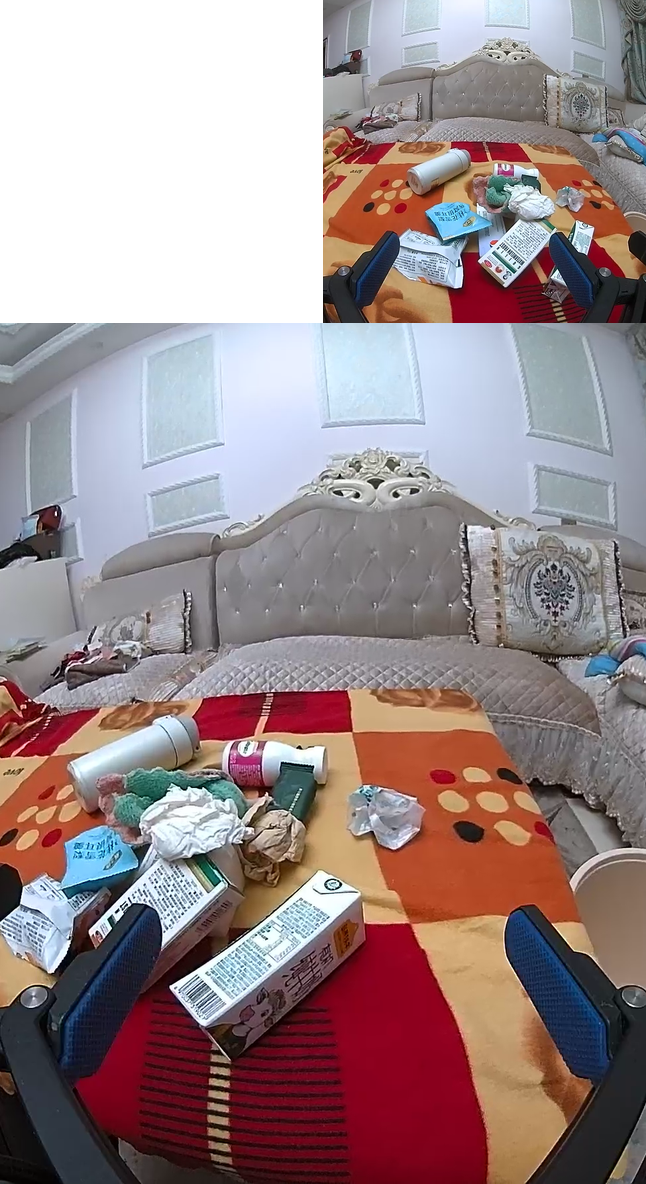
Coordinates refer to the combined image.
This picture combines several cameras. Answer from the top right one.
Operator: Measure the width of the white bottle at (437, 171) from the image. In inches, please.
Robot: 2.4 in wide.
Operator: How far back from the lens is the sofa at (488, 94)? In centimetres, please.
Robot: 151.1 cm or so.
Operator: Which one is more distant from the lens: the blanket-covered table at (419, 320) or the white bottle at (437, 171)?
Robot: That would be the white bottle.
